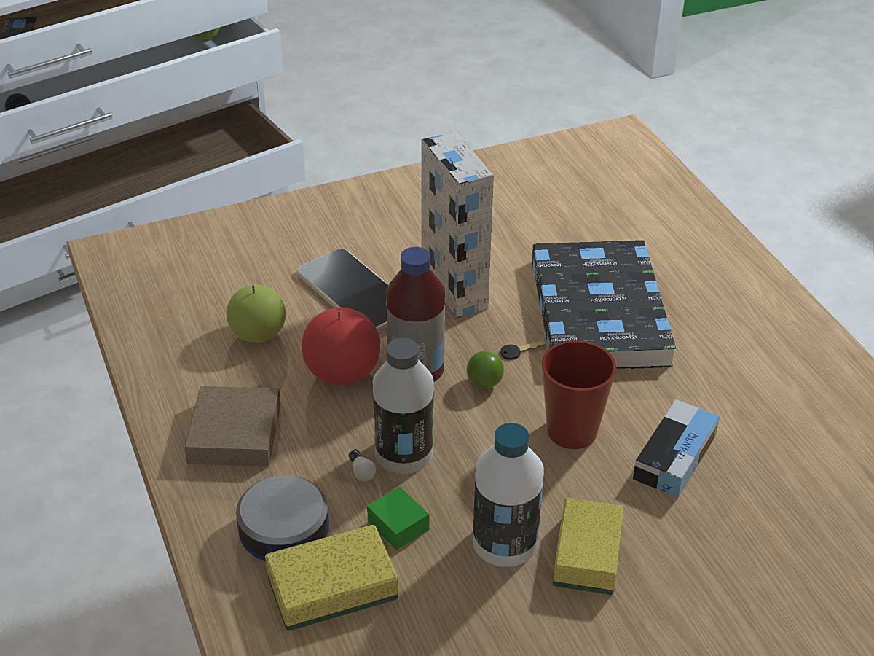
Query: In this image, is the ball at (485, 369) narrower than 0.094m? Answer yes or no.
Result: Yes
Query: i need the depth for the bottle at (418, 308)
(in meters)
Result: 1.34
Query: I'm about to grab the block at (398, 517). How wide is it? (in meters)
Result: 0.05
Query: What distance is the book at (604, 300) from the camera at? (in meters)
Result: 1.48
